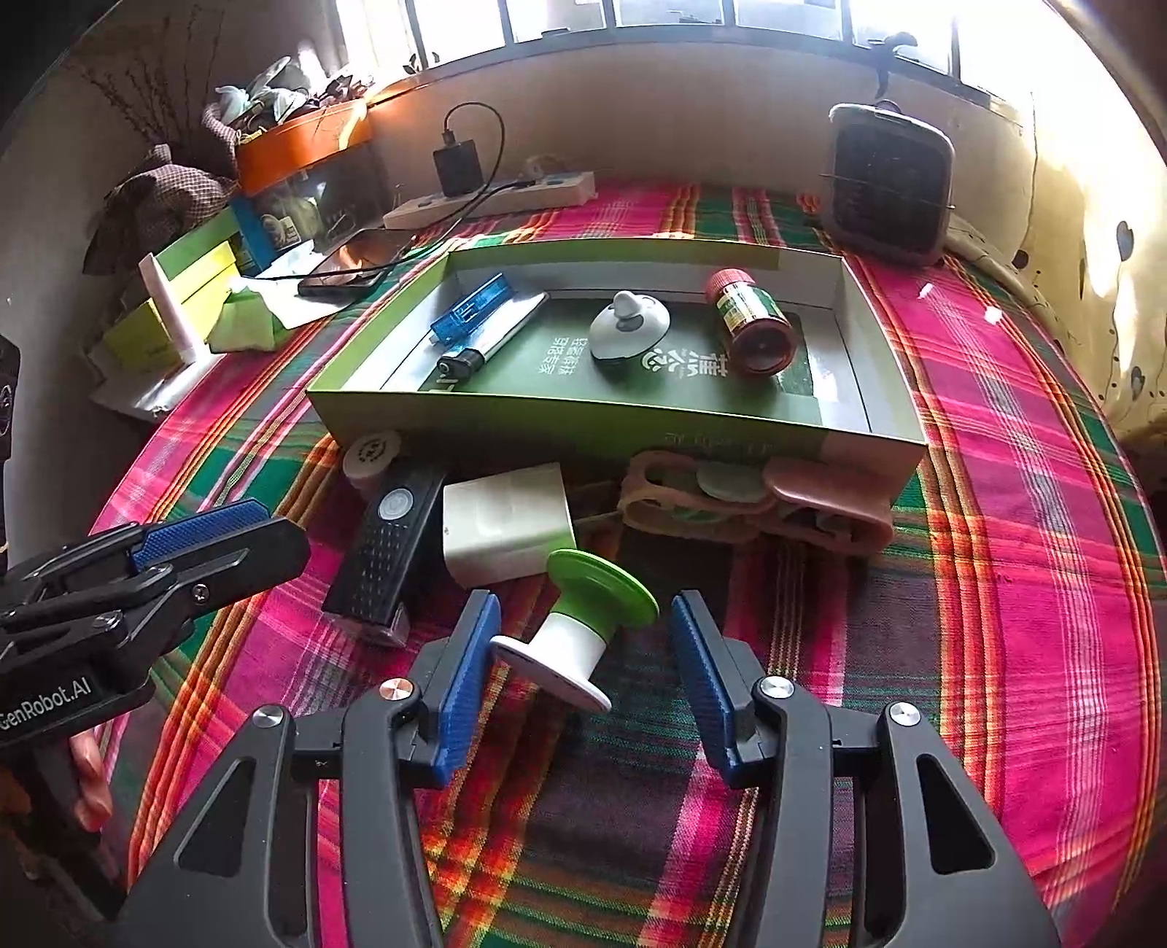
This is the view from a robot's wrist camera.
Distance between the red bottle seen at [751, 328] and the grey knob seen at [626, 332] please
Approx. 5.5 centimeters.
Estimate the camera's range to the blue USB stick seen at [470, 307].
Approx. 22.5 centimeters.
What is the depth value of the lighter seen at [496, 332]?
Approx. 22.0 centimeters.
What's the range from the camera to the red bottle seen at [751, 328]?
Approx. 16.6 centimeters.
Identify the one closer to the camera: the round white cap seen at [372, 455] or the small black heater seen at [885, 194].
The round white cap.
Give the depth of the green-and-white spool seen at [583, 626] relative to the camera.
Approx. 10.6 centimeters.
